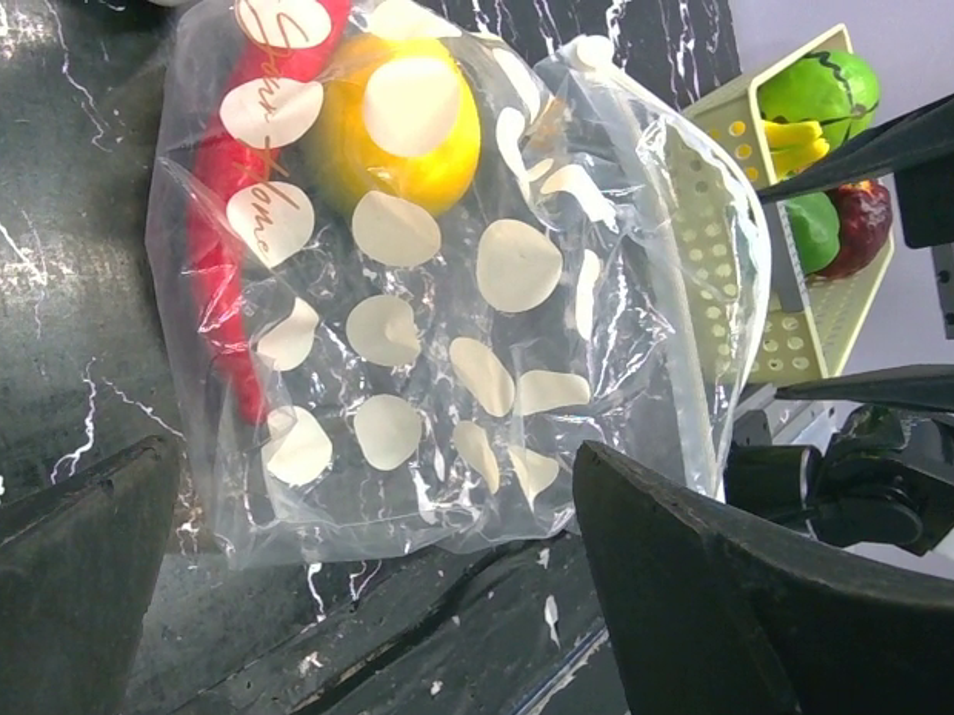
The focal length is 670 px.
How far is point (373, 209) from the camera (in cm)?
21.2
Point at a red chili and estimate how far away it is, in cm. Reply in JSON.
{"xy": [230, 168], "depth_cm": 19.1}
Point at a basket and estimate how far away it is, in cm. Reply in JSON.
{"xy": [723, 119], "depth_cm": 40.5}
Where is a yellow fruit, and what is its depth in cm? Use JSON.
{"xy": [393, 142], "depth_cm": 19.5}
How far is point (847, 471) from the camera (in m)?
0.41
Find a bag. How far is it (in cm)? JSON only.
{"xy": [460, 246], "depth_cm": 21.3}
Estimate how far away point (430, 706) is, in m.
0.29
